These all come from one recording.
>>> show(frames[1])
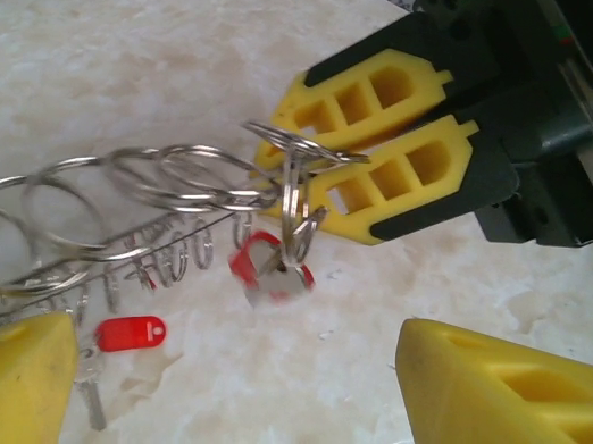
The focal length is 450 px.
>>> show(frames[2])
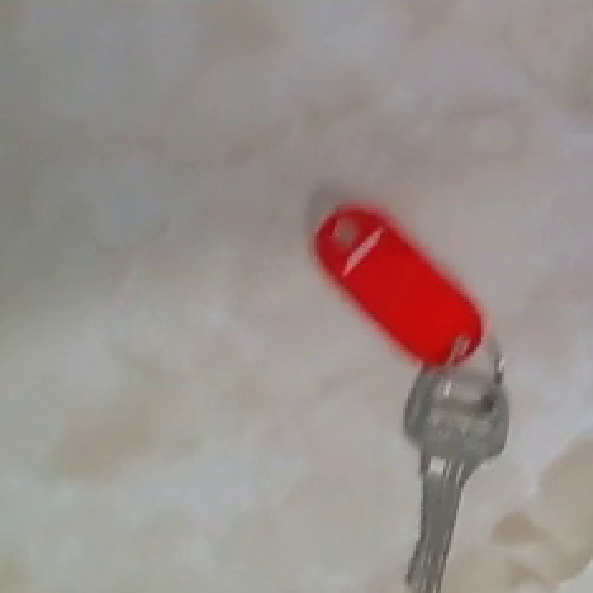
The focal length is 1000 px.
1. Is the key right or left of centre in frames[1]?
left
